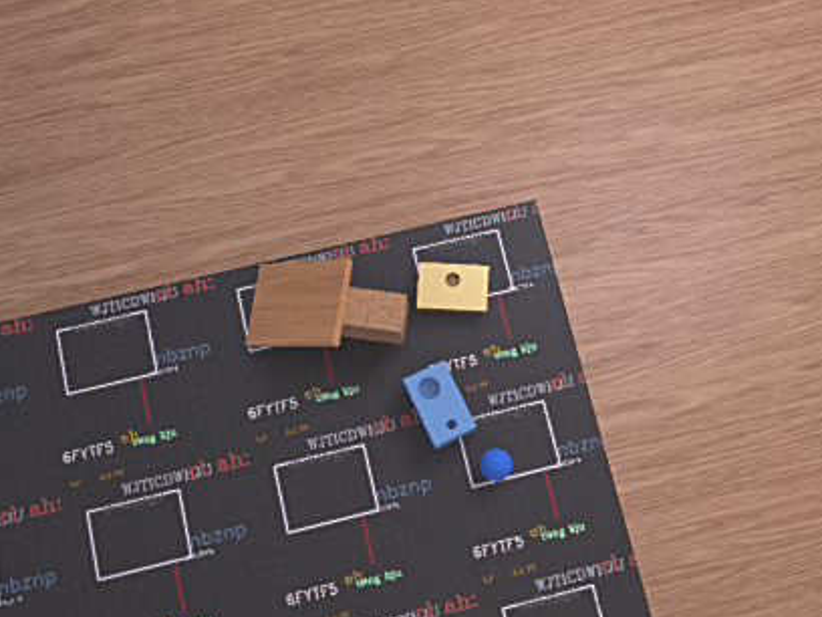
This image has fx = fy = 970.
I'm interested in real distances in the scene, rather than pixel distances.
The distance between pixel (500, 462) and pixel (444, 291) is 204mm.
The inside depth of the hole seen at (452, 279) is 16mm.
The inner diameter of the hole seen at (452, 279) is 17mm.
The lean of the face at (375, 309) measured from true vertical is 90°.
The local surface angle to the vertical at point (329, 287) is 55°.
